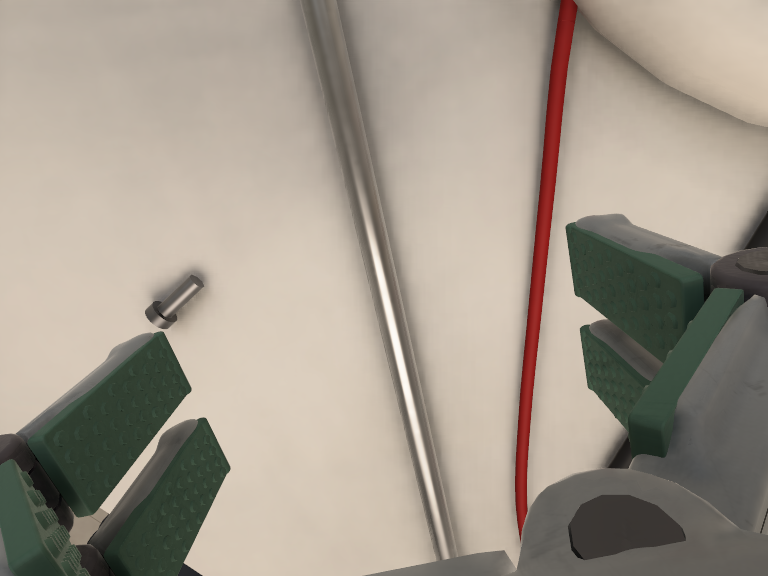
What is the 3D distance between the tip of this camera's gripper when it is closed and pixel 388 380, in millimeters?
152

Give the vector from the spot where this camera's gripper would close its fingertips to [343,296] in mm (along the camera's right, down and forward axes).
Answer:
(-22, -15, 128)

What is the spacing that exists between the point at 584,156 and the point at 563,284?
0.070 m

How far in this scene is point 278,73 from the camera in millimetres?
215

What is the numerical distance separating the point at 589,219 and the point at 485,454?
8.91 inches

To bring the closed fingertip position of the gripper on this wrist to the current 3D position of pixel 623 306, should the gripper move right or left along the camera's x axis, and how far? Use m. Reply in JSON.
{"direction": "right", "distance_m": 0.051}

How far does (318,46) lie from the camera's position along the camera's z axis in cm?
19.9

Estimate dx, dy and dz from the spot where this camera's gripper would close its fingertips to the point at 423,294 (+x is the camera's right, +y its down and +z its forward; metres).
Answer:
(0.024, -0.017, 0.127)

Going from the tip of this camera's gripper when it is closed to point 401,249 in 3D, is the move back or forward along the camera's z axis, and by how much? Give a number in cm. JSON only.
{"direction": "forward", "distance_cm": 11.8}

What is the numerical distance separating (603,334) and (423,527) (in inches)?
10.17

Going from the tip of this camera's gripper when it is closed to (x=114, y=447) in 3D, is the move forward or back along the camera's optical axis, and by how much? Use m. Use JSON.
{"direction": "back", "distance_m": 0.030}

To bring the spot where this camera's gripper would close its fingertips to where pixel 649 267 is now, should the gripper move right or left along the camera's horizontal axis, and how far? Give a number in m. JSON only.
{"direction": "right", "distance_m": 0.049}

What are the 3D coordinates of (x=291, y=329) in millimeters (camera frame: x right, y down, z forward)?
(-55, 25, 263)

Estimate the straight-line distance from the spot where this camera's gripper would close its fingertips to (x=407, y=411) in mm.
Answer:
148

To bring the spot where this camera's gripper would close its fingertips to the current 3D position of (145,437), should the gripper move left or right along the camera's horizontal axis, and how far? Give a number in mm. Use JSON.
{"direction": "left", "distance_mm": 57}

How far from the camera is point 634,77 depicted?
0.215 m

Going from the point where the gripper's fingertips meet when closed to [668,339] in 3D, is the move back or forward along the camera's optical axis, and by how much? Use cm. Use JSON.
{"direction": "back", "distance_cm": 4.9}

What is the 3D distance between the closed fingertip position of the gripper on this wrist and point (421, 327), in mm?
136

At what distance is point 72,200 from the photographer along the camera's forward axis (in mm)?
237

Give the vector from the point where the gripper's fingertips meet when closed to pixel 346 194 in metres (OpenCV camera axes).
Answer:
(-0.019, -0.070, 0.108)
